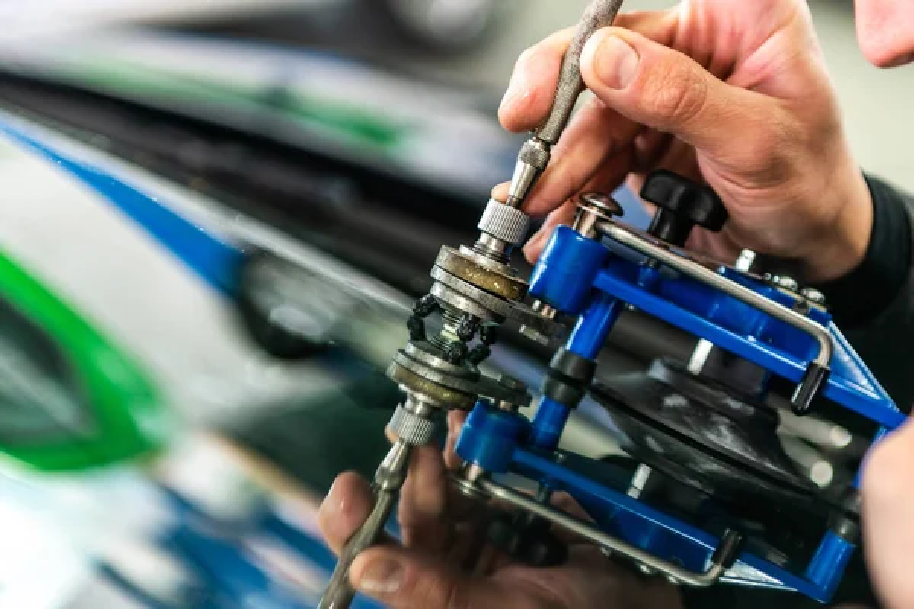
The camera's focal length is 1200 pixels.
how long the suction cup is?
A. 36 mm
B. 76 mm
B.

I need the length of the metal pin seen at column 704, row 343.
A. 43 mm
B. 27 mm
A.

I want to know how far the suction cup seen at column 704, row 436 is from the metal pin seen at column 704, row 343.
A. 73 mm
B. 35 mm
B.

